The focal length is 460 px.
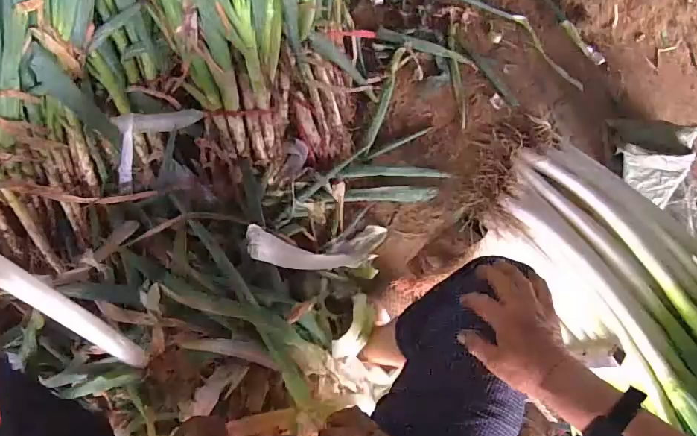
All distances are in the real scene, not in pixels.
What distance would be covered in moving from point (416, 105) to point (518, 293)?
2.355ft

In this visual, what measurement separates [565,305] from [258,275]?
0.481 metres

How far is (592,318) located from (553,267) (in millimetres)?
93

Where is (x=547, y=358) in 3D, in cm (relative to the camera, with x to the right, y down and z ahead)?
(19.0, 12.2, 38.9)

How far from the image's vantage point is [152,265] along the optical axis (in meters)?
0.716

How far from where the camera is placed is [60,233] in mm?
751

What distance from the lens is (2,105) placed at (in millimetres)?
605

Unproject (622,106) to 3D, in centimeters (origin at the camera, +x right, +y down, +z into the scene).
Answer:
(91.3, -42.5, 131.6)

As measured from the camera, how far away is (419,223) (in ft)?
3.135

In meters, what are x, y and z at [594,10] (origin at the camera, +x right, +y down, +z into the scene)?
(0.839, -0.759, 1.304)

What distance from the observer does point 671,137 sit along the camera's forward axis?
1.070 meters

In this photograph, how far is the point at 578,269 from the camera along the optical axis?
589 mm

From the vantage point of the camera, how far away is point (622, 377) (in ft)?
1.690

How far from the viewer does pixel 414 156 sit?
3.399 ft

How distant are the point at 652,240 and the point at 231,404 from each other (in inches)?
27.42

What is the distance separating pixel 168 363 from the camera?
2.075 feet
